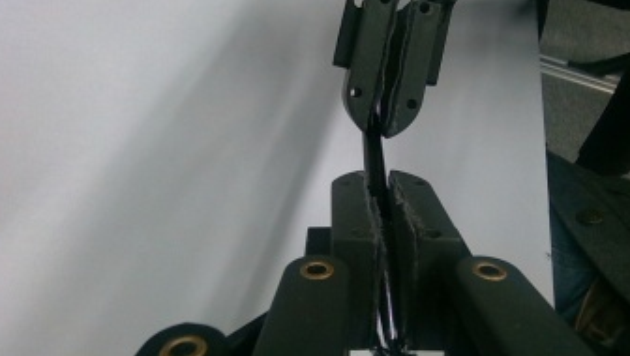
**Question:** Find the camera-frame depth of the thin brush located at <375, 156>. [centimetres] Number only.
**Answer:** 10.9

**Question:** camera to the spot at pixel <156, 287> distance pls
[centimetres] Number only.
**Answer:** 16.8

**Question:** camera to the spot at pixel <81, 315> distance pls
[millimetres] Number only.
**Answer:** 160

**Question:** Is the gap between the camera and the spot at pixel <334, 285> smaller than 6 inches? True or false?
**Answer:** true

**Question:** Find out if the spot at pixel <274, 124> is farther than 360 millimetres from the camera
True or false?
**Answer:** false

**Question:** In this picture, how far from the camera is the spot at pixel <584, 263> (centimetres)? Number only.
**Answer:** 27.9

